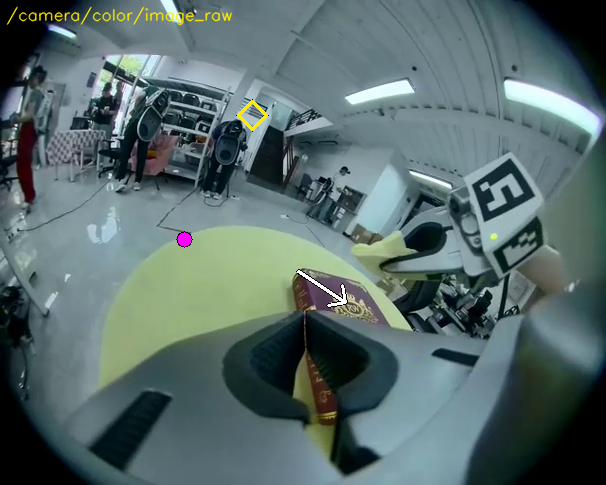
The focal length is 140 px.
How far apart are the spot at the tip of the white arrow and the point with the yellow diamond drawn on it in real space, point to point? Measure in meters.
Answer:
The spot at the tip of the white arrow and the point with the yellow diamond drawn on it are 5.56 m apart.
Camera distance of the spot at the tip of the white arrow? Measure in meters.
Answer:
Along the camera's viewing axis, the spot at the tip of the white arrow is 0.22 m out.
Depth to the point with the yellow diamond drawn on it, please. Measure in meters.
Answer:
The range from the camera to the point with the yellow diamond drawn on it is 3.52 m.
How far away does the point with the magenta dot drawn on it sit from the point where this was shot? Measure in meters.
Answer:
The scene depth at the point with the magenta dot drawn on it is 0.22 m.
